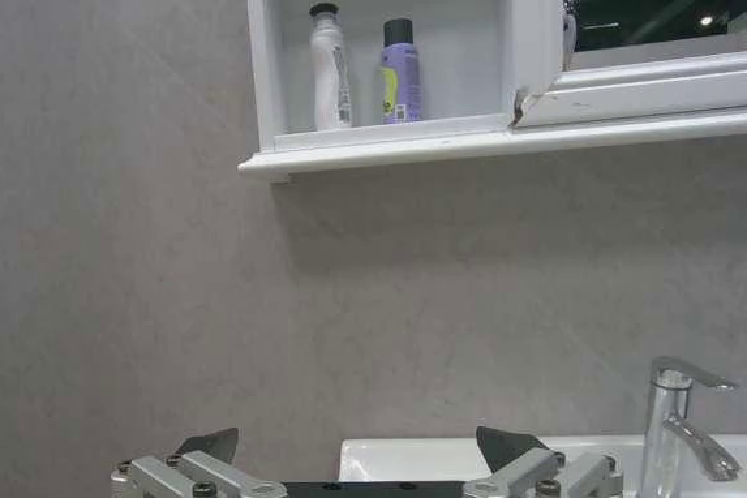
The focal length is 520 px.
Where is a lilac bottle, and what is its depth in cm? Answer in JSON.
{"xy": [400, 58], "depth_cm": 55.4}
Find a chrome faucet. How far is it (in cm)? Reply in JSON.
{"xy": [670, 430], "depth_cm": 56.2}
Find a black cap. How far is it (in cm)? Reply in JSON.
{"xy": [398, 29], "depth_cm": 55.5}
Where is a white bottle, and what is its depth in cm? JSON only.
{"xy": [334, 111], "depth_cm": 57.0}
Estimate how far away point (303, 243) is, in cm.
66.3
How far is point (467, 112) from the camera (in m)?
0.607
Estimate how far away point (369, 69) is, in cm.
61.0
